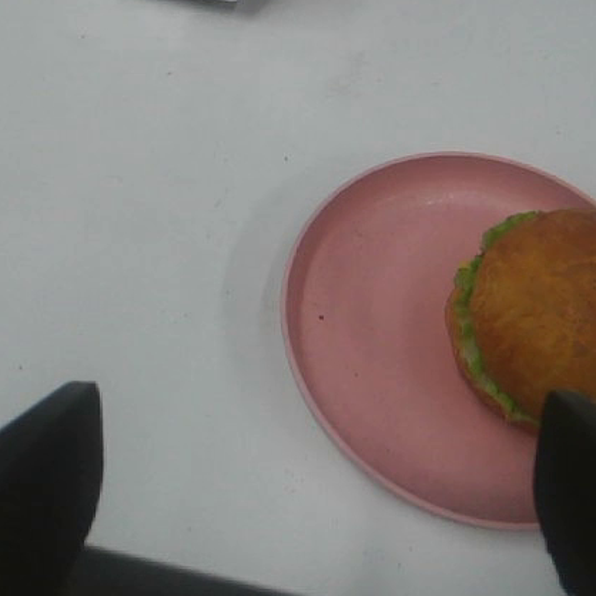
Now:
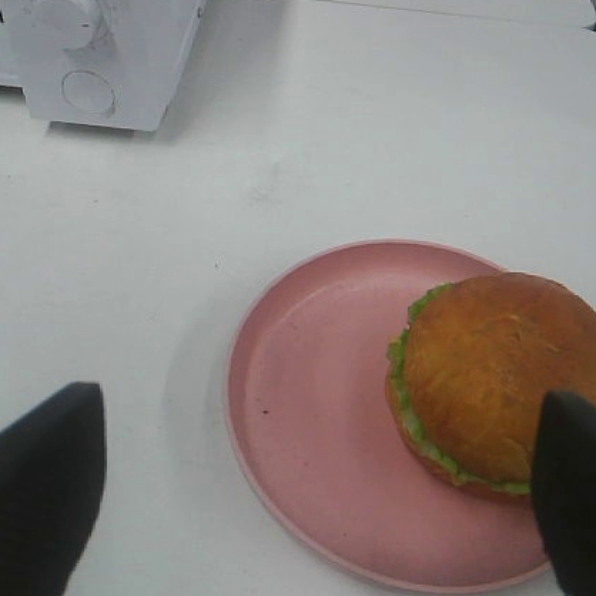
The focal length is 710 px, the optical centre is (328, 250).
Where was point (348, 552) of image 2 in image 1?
[388, 467]
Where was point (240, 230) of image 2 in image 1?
[314, 122]
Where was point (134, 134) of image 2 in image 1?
[214, 4]
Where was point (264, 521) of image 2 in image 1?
[308, 424]
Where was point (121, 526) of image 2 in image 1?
[171, 409]
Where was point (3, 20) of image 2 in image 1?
out of view
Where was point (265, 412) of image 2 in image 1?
[321, 318]
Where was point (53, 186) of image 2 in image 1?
[127, 52]
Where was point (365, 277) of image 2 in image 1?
[440, 190]
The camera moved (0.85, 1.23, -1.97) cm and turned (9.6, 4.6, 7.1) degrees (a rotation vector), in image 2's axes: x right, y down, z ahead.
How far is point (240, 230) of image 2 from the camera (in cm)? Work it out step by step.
In image 1: (314, 122)
Lens distortion: small
Corrected for the turn = (314, 122) rotated by (-9.6, -4.6, -7.1) degrees = (249, 248)
Disparity in y = 248 - 230 = 18 px
Pixels from centre = 248 - 250 = -2 px
Depth = (focal length * move down - pixels from centre * move ahead) / disparity = (710 * 1.23 - (-2) * (-1.97)) / 18 = (873.3 - 3.94) / 18 = 869.36 / 18 = 48.3 cm
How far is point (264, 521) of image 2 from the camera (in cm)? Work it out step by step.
In image 1: (308, 424)
Lens distortion: small
Corrected for the turn = (308, 424) rotated by (-9.6, -4.6, -7.1) degrees = (279, 563)
Disparity in y = 563 - 521 = 42 px
Pixels from centre = 563 - 250 = 313 px
Depth = (focal length * move down - pixels from centre * move ahead) / disparity = (710 * 1.23 - 313 * (-1.97)) / 42 = (873.3 - (-616.61)) / 42 = 1489.91 / 42 = 35.5 cm
